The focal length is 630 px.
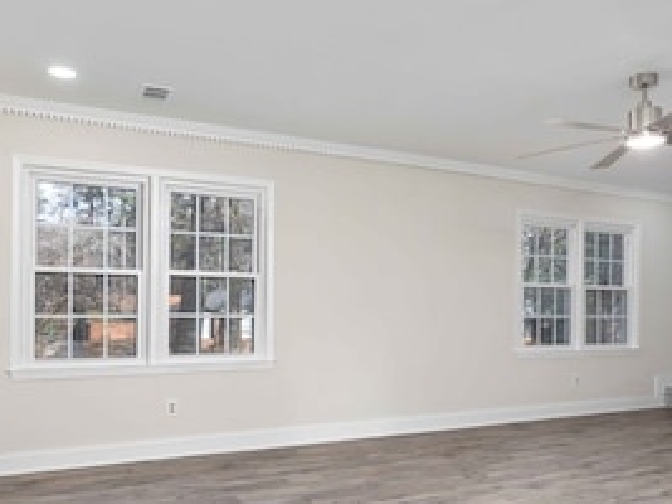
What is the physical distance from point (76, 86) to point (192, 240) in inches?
53.8

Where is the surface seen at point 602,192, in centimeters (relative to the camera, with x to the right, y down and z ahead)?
(301, -63, 695)

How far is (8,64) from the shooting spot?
13.3 ft

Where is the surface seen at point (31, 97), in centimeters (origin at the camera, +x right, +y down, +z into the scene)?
(-207, -103, 462)

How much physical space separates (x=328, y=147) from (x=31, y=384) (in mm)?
2953

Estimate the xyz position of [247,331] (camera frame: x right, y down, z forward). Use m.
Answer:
(-0.71, 0.69, 5.26)

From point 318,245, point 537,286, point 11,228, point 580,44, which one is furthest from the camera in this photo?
point 537,286

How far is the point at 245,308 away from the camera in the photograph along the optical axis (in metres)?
5.27

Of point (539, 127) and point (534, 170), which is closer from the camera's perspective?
point (539, 127)

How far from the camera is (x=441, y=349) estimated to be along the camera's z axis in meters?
5.97

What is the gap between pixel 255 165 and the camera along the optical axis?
532 centimetres

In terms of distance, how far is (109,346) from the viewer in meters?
4.81

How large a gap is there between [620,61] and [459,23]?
42.6 inches

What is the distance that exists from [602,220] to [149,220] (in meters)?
4.87

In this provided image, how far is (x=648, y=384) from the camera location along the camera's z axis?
23.4 ft

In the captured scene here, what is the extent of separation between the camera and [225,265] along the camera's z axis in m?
5.22

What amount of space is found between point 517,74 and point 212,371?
3135mm

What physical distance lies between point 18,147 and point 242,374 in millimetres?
2301

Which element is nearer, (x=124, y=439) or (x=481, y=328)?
(x=124, y=439)

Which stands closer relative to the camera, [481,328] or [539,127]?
[539,127]

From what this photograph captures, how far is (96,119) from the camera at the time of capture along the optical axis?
4.83 meters

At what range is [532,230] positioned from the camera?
21.9 feet

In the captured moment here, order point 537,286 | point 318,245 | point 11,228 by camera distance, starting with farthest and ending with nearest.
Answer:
1. point 537,286
2. point 318,245
3. point 11,228
